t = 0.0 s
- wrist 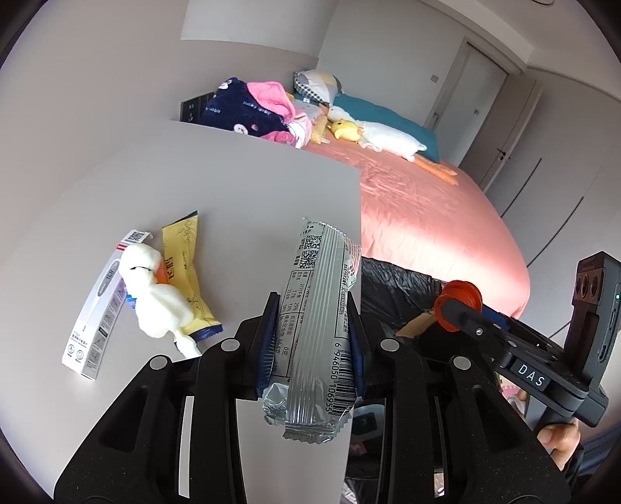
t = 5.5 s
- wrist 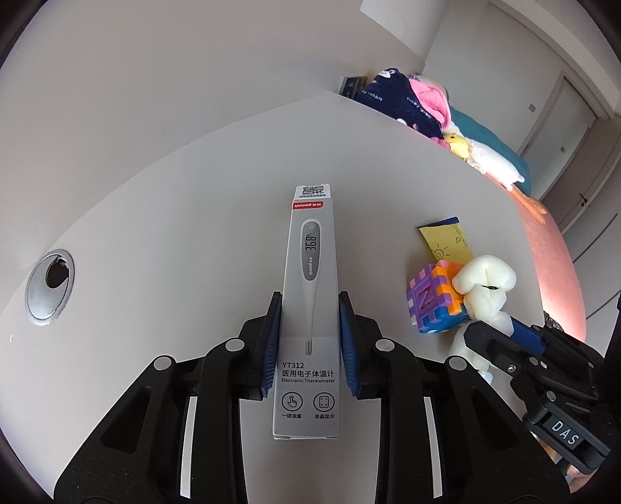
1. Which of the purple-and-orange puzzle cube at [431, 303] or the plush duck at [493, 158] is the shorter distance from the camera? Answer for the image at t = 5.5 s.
That's the purple-and-orange puzzle cube.
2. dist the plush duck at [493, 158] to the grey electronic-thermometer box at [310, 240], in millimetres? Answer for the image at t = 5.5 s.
Roughly 1763 mm in a straight line.
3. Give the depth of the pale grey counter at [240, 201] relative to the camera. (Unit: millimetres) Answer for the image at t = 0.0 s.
The camera is 325 mm from the pale grey counter at [240, 201].
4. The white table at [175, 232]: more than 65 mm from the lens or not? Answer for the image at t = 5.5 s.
yes
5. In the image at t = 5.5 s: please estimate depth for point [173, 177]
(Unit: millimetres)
It's 186 mm away.
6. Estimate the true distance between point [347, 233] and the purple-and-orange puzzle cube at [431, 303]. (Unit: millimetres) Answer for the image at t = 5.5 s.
About 88 mm, straight-line.
